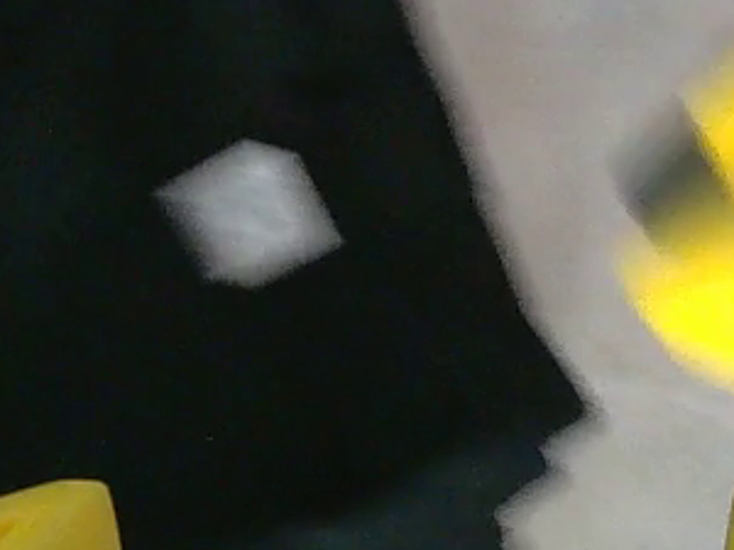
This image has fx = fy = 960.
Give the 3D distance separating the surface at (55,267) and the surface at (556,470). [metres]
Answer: Approx. 0.150 m
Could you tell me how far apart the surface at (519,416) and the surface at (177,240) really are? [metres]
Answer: Approx. 0.105 m
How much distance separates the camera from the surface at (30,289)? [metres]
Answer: Approx. 0.221 m
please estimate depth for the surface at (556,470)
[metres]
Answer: Approx. 0.281 m
